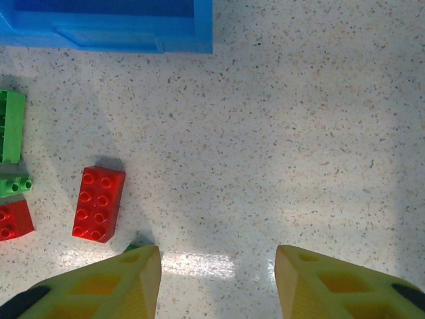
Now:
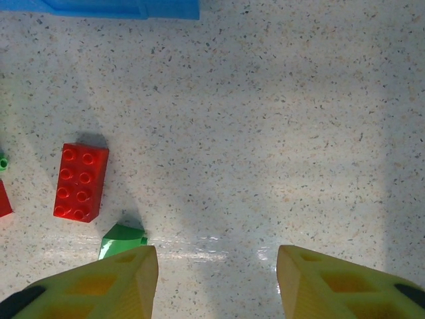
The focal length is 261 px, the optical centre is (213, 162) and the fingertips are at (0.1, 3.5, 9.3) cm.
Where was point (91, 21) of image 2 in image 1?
[113, 53]
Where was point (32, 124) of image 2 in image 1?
[55, 148]
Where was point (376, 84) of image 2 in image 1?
[387, 112]
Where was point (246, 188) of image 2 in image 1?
[256, 212]
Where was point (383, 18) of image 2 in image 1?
[393, 49]
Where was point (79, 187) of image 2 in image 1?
[97, 209]
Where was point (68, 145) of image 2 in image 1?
[88, 169]
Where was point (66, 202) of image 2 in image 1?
[84, 223]
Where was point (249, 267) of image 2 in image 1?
[259, 290]
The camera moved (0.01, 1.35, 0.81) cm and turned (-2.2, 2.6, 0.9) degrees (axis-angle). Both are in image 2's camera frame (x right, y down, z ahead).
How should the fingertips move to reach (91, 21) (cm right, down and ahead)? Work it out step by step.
In image 1: (113, 53)
Lens distortion: small
Corrected for the turn = (113, 53) rotated by (2.2, -2.6, -0.9) degrees = (95, 41)
Parallax in y = 41 − 21 = 20 px
Pixels from centre = 41 − 162 = -121 px
Depth = (focal length × move down − pixels from centre × move ahead) / parallax = (261 × 1.35 − (-121) × 0.81) / 20 = (352.35 − (-98.01)) / 20 = 450.36 / 20 = 22.5 cm
Right of the camera ≈ -10.6 cm
Down from the camera ≈ -12.3 cm
From the fingertips = (right, down, depth) − fingertips = (-10.6, -12.3, 22.5) − (0.1, 3.5, 9.3) = (-10.7, -15.8, 13.2) cm
Would the fingertips close on that exact spot? no
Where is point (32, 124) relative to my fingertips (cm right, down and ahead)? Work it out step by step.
In image 1: (55, 148)
Lens distortion: small
Corrected for the turn = (55, 148) rotated by (2.2, -2.6, -0.9) degrees = (38, 140)
Parallax in y = 140 − 124 = 16 px
Pixels from centre = 140 − 162 = -22 px
Depth = (focal length × move down − pixels from centre × move ahead) / parallax = (261 × 1.35 − (-22) × 0.81) / 16 = (352.35 − (-17.82)) / 16 = 370.17 / 16 = 23.1 cm
Right of the camera ≈ -16.3 cm
Down from the camera ≈ -3.4 cm
From the fingertips = (right, down, depth) − fingertips = (-16.3, -3.4, 23.1) − (0.1, 3.5, 9.3) = (-16.4, -6.9, 13.8) cm
Would the fingertips close on that exact spot? no
